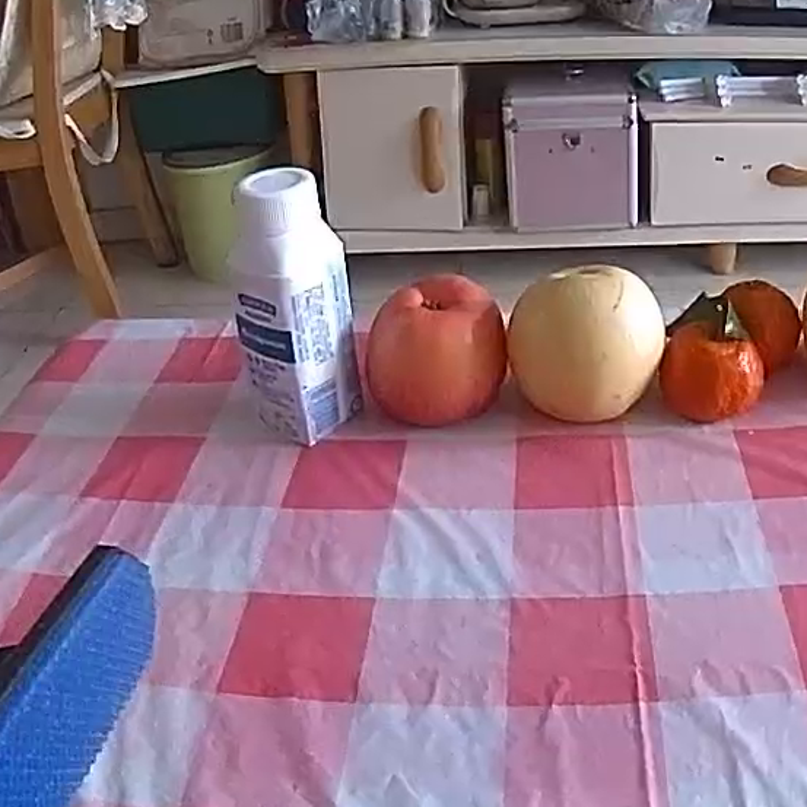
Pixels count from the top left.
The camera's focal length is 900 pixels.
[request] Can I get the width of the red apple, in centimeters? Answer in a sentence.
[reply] The true width of the red apple is 7.5 cm.
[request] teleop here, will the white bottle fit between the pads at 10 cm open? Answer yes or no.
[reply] yes
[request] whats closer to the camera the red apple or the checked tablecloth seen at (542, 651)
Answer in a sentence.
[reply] Out of the red apple and the checked tablecloth, closest to the camera is the checked tablecloth.
